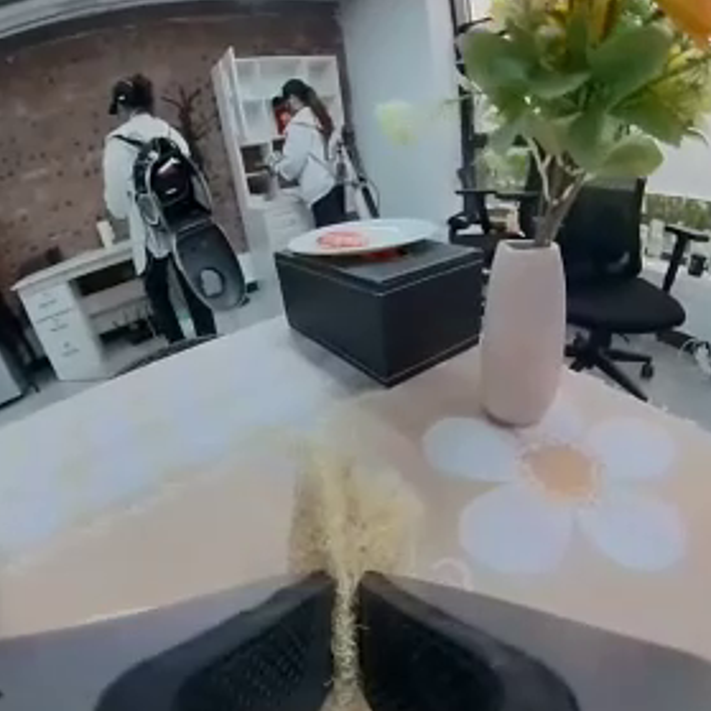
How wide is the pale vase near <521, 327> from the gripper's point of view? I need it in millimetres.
53 millimetres
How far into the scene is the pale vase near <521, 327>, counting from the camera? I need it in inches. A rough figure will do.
9 inches
